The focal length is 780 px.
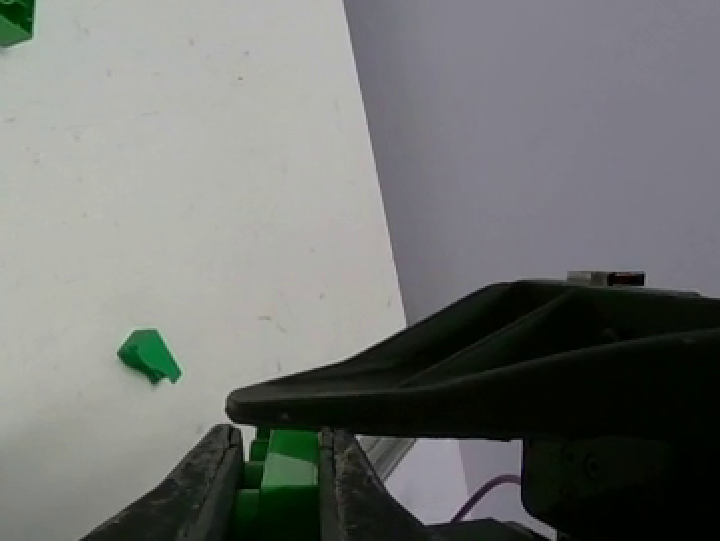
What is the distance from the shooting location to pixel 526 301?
0.190 metres

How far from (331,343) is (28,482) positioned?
0.310m

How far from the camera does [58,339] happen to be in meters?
0.369

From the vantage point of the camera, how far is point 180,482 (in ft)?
0.352

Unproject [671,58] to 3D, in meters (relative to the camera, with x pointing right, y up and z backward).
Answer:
(0.251, 0.169, -0.667)

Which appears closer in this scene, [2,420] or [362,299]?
[2,420]

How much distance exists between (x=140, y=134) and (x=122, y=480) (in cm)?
19.1

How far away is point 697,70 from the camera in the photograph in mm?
663

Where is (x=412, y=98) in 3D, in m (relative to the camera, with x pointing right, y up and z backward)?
(0.048, 0.158, -0.753)

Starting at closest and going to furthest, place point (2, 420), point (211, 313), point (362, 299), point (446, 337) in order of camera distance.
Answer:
point (446, 337), point (2, 420), point (211, 313), point (362, 299)

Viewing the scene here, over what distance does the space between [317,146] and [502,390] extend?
0.504 metres

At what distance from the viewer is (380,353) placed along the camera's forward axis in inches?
7.02

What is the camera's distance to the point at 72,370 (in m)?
0.375

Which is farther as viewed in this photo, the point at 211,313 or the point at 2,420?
the point at 211,313

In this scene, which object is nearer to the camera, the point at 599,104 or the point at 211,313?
the point at 211,313

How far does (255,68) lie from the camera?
55.6 cm

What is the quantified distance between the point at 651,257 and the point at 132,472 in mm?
506

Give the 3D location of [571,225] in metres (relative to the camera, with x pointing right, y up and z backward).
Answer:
(0.192, 0.039, -0.733)

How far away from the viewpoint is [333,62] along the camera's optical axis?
66.7cm

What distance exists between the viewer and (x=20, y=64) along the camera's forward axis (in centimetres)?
36.7

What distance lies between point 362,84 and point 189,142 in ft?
1.054

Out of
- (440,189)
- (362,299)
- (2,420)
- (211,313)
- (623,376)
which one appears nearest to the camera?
(623,376)

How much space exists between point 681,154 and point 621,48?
10.1 cm
